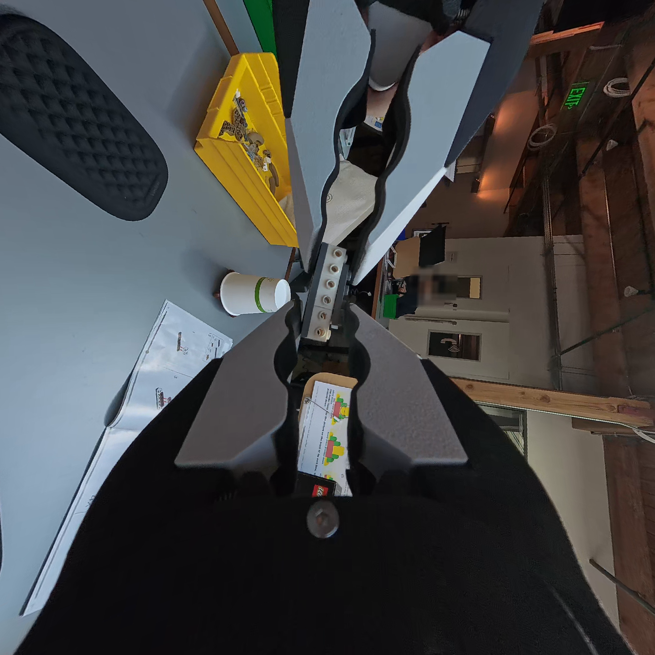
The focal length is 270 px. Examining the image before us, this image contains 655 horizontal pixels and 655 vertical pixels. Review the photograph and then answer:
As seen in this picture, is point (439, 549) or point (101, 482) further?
point (101, 482)

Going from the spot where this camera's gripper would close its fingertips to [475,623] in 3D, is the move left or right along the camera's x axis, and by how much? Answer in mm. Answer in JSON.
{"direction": "right", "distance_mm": 23}

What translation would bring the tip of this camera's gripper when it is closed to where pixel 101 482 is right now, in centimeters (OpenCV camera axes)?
(-29.7, 21.7, 20.9)

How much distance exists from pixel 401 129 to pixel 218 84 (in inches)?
20.69

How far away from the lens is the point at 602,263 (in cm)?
380.9

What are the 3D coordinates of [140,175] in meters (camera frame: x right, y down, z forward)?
(-0.249, -0.203, 0.366)

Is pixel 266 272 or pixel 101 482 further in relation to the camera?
pixel 266 272

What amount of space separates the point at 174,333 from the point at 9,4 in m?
0.370

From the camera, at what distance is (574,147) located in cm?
461.4

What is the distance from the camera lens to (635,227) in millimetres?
3403

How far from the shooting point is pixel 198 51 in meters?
0.455

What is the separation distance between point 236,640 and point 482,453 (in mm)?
58

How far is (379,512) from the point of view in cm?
5.1

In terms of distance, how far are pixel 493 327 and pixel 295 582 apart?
208.27 inches

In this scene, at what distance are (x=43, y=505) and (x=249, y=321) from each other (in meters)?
0.417

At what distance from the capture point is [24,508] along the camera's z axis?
0.967 ft

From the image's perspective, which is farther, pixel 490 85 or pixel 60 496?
pixel 60 496

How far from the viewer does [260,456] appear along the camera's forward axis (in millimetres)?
67

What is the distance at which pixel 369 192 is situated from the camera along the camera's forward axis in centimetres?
64.4

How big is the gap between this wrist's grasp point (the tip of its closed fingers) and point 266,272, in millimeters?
569

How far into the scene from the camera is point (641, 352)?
3.145m

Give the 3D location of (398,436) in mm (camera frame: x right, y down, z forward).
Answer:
(18, 27, 69)

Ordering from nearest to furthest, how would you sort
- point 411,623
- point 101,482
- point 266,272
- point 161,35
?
1. point 411,623
2. point 101,482
3. point 161,35
4. point 266,272

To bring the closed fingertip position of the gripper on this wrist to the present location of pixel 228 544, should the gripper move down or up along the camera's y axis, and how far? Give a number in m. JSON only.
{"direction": "down", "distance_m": 0.050}

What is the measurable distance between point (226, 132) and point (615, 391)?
15.802 ft

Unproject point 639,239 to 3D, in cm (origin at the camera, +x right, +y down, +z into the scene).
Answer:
(377.5, -106.8, 332.9)

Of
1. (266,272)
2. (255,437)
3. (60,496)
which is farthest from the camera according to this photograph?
(266,272)
